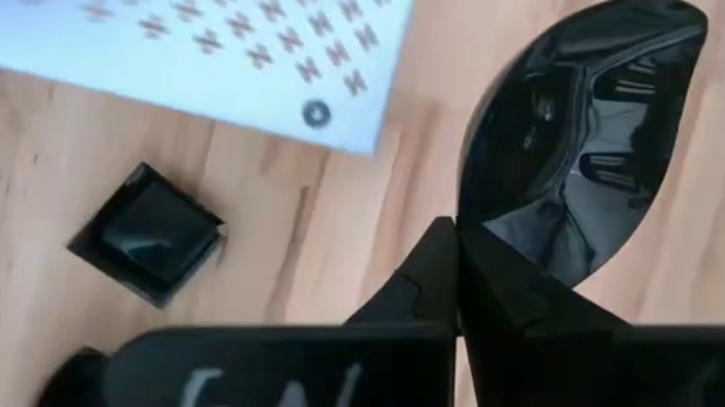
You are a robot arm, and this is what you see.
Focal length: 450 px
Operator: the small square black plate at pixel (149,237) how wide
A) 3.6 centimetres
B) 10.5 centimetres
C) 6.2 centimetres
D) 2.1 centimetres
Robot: C)
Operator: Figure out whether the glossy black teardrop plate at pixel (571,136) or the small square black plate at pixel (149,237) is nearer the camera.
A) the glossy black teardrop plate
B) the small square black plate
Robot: A)
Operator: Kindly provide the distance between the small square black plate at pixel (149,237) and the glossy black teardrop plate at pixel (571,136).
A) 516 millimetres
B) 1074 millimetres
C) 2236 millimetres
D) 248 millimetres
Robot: D)
